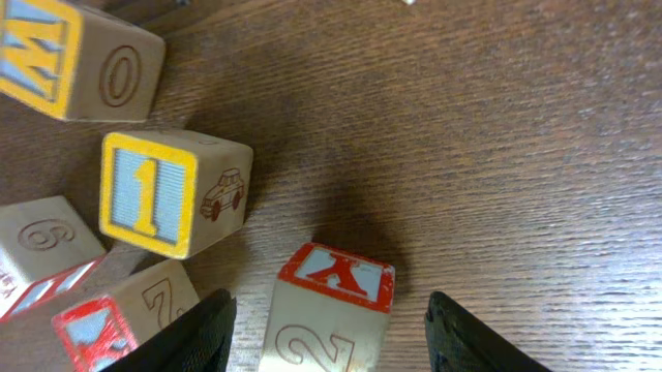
Measured in 3D, the distance from the surface at x=354, y=229 to the surface at x=412, y=332 is 4.1 centimetres.
Measured in 3D, the distance from the surface at x=39, y=296 to the surface at x=69, y=302 is 3.2 centimetres.
Measured in 3D, the distance from the surface at x=146, y=176 to the surface at x=399, y=326 is 9.5 centimetres.
From where the picture was taken, the surface at x=39, y=296 is about 12.9 centimetres away.
The surface at x=412, y=332 sits 11.6 centimetres from the camera.
The surface at x=354, y=229 appears at a camera distance of 11.6 centimetres.
